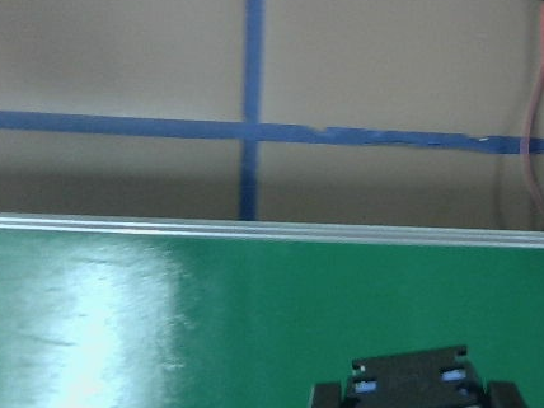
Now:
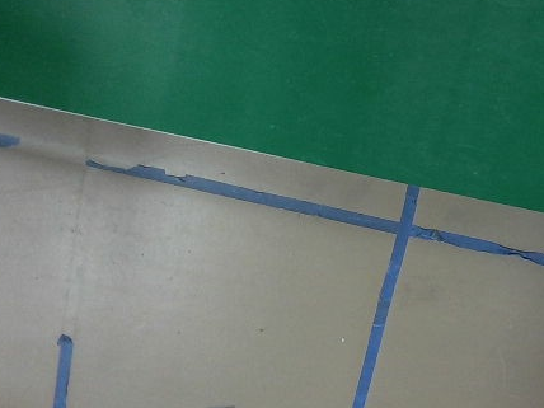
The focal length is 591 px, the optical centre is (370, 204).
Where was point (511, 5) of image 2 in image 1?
[264, 288]
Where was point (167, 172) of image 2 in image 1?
out of view
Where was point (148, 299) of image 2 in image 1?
out of view
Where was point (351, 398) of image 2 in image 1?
out of view
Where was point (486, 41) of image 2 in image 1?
[243, 336]
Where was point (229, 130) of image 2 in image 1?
out of view
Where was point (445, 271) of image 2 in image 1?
out of view
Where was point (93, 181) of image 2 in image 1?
out of view
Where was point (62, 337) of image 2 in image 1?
out of view
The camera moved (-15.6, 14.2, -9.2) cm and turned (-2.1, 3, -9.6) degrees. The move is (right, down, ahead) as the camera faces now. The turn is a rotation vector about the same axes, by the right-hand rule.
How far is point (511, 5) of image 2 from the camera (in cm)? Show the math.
Same point in image 1: (264, 288)
Lens distortion: small
Corrected for the turn = (264, 288) rotated by (2.1, -3, 9.6) degrees = (221, 245)
Shift in x = 221 - 511 = -290 px
Pixels from centre = 221 - 370 = -149 px
Depth = (focal length × move right - pixels from centre × move ahead) / shift = (591 × (-15.6) - (-149) × (-9.2)) / (-290) = (-9219.6 - 1370.8) / (-290) = -10590.4 / (-290) = 36.5 cm
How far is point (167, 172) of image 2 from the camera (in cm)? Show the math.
Same point in image 1: out of view, so can't triangulate
Depth ≈ 45.4 cm
